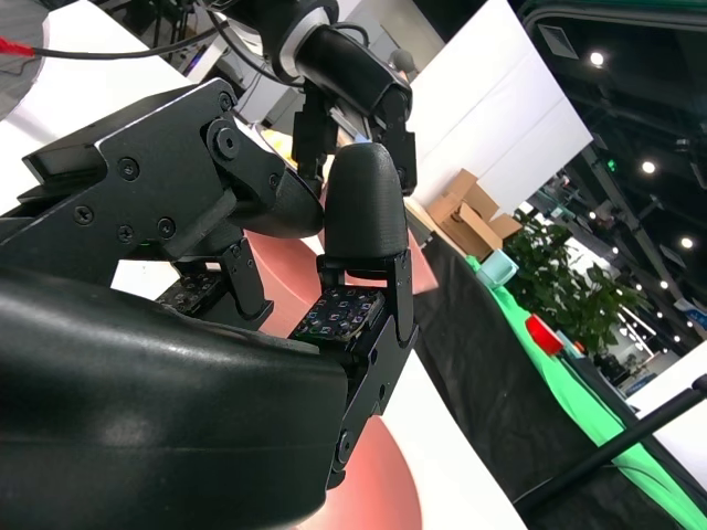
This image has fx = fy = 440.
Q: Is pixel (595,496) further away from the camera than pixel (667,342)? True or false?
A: false
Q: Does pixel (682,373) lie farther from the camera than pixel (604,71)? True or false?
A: false
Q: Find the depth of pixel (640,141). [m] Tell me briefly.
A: Approximately 4.55 m.
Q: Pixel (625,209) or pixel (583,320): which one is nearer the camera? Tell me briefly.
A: Pixel (583,320), it seems.
